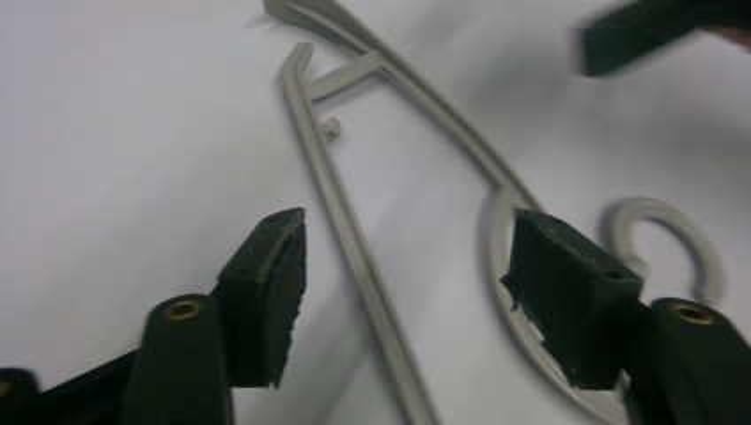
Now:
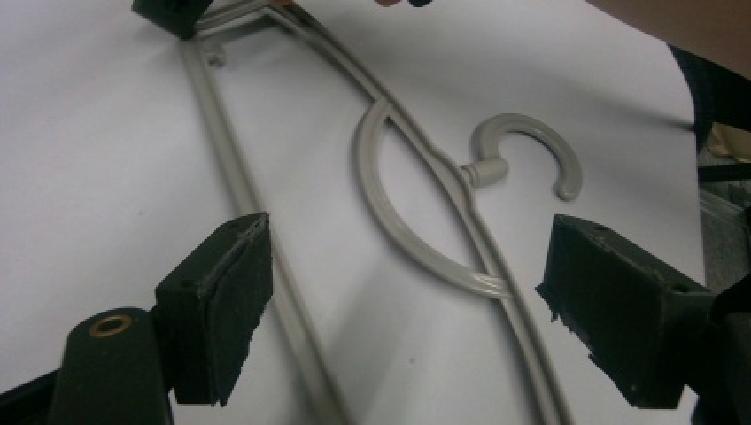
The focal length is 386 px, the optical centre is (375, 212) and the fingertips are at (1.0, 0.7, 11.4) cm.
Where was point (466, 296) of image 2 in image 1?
out of view
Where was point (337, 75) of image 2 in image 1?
[456, 150]
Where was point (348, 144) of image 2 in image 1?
[473, 238]
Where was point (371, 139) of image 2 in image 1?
[499, 233]
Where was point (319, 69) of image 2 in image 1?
[436, 143]
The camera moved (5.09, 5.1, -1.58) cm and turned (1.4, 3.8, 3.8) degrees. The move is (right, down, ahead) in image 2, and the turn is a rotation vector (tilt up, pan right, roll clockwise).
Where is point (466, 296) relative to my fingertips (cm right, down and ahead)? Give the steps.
Match in image 1: out of view, so can't triangulate
Depth by eye ≈ 17.2 cm
Right of the camera = (x - centre x) × depth / focal length = (466 - 375) × 17.2 / 386 = 4.1 cm
Down from the camera = (y - centre y) × depth / focal length = (296 - 212) × 17.2 / 386 = 3.7 cm
Offset = (right, down, depth) - fingertips = (4.1, 3.7, 17.2) - (1.0, 0.7, 11.4) = (3.1, 3.0, 5.8) cm
Is that point where the fingertips would close? no
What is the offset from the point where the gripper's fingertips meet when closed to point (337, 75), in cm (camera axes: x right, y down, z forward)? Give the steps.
Match in image 1: (456, 150)
Lens distortion: small
Without the rotation = (456, 150) rotated by (-1.4, -3.8, -3.8) degrees = (425, 156)
Shift in x = 425 - 337 = 88 px
Pixels from centre = 425 - 375 = 50 px
Depth = (focal length × move right - pixels from centre × move ahead) / shift = (386 × 5.09 - 50 × (-1.58)) / 88 = (1964.74 - (-79)) / 88 = 2043.74 / 88 = 23.2 cm
Right of the camera = (x - centre x) × depth / focal length = (337 - 375) × 23.2 / 386 = -2.3 cm
Down from the camera = (y - centre y) × depth / focal length = (75 - 212) × 23.2 / 386 = -8.2 cm
Offset = (right, down, depth) - fingertips = (-2.3, -8.2, 23.2) - (1.0, 0.7, 11.4) = (-3.3, -8.9, 11.8) cm
Is that point where the fingertips would close? no
